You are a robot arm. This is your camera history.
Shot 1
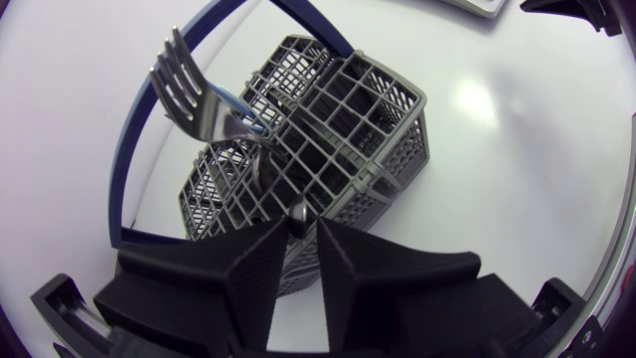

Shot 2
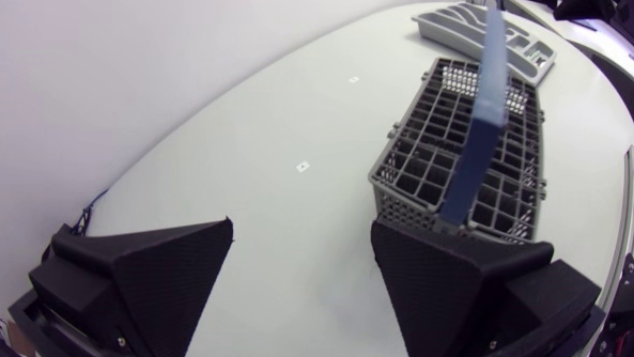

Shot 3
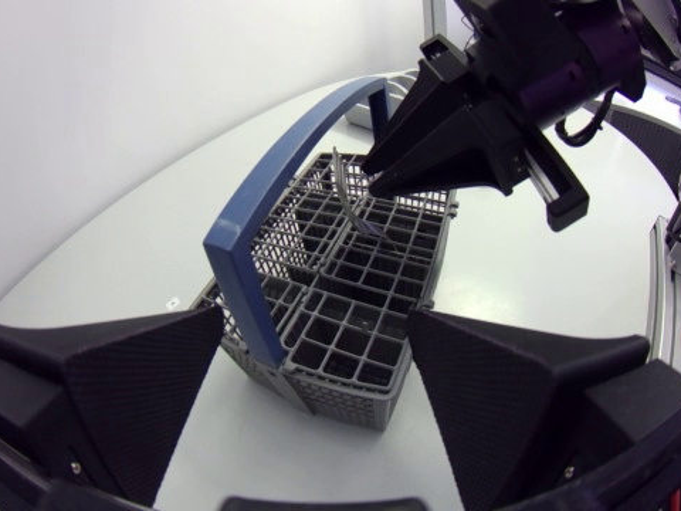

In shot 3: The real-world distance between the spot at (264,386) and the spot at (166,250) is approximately 276mm.
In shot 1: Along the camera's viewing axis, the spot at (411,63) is 244mm out.
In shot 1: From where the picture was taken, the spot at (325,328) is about 216mm away.
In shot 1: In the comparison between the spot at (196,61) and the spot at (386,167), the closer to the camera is the spot at (386,167).
